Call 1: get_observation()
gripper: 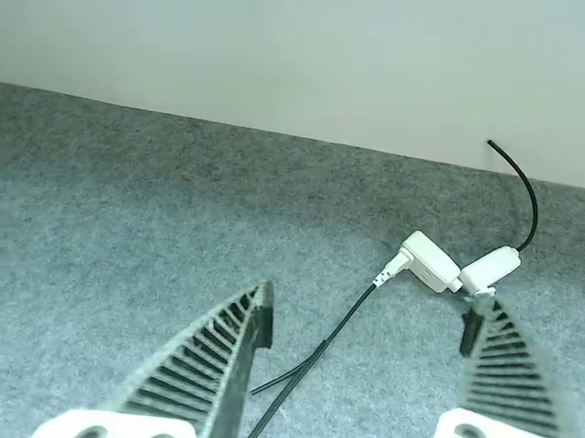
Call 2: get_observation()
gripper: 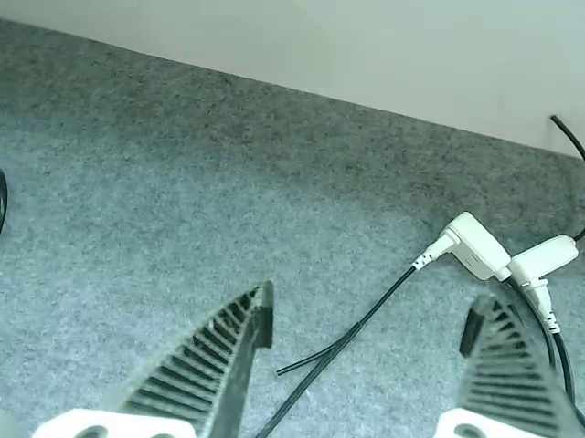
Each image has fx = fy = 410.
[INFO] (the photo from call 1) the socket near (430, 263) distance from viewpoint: 333 mm
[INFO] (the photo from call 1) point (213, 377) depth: 91 mm
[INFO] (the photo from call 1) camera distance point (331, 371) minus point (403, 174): -88 mm
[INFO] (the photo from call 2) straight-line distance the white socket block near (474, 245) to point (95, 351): 289 mm
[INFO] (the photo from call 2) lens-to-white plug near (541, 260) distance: 304 mm
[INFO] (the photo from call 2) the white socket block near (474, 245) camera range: 306 mm
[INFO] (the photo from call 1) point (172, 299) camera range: 349 mm
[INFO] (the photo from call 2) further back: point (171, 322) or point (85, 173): point (85, 173)
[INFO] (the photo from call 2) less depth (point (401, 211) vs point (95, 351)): point (95, 351)
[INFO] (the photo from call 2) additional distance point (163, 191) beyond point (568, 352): 53 mm
